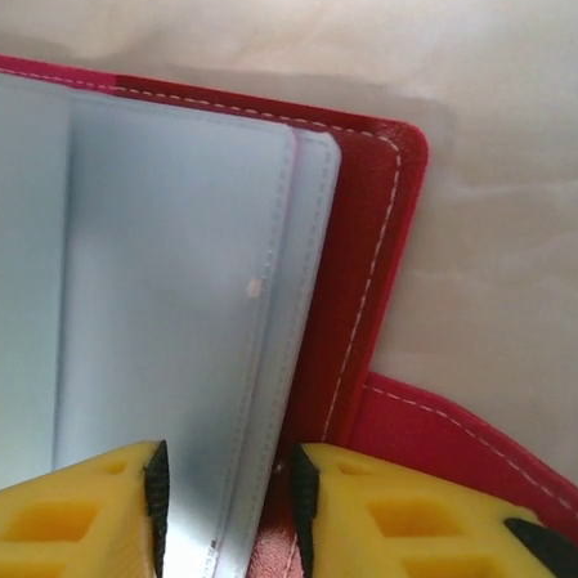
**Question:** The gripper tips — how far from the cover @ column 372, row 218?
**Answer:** My estimate: 5.1 cm.

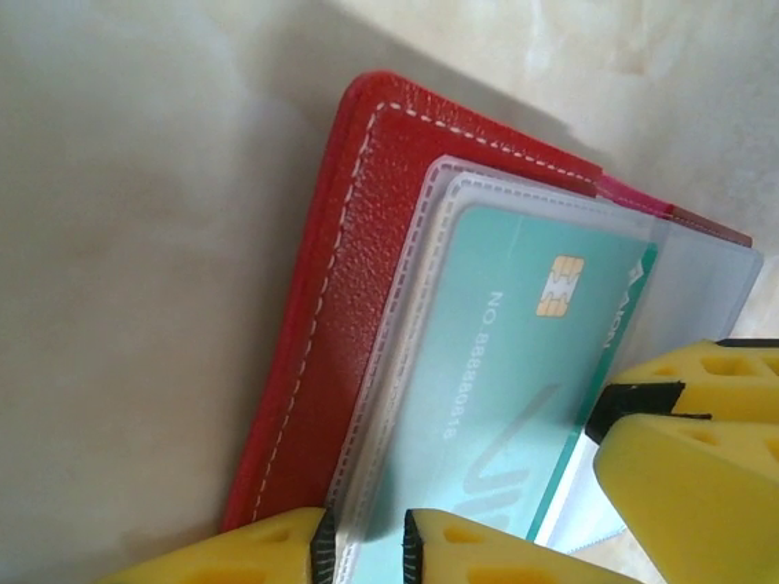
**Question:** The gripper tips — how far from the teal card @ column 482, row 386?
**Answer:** My estimate: 3.2 cm.

